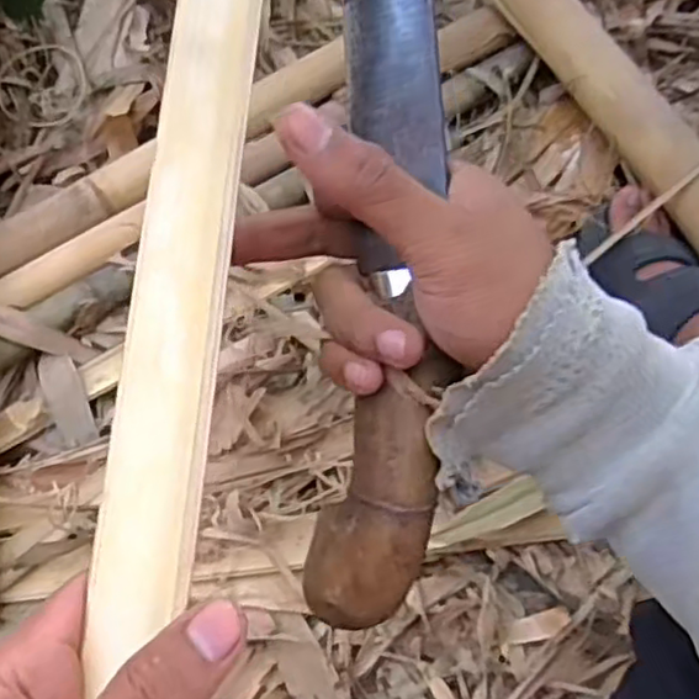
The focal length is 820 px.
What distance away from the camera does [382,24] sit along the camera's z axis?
29.6 centimetres

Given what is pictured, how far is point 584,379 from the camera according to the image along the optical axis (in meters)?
0.252

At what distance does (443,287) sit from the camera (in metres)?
0.243

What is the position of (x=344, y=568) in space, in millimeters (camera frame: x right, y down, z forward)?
(-3, 75, 284)

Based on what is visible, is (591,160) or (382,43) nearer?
(382,43)

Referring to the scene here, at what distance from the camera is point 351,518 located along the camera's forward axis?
0.935 ft

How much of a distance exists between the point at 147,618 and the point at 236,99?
0.155 metres

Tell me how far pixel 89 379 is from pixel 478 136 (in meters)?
0.480

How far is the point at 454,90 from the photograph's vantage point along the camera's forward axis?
0.901 m

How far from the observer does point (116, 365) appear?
0.747 m

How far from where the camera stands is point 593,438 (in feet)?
0.856

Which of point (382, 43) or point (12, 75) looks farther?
point (12, 75)

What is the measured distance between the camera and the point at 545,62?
0.898 meters

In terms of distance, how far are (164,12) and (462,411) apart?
2.565 feet

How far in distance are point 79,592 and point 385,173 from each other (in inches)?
5.83

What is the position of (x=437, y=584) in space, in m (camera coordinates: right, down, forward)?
(0.069, 0.192, 0.679)

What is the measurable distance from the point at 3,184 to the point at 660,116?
26.02 inches

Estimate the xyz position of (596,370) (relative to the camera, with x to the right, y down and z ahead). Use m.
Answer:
(0.073, 0.006, 0.251)

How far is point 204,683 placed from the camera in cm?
19.9

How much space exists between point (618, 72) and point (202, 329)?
0.711m
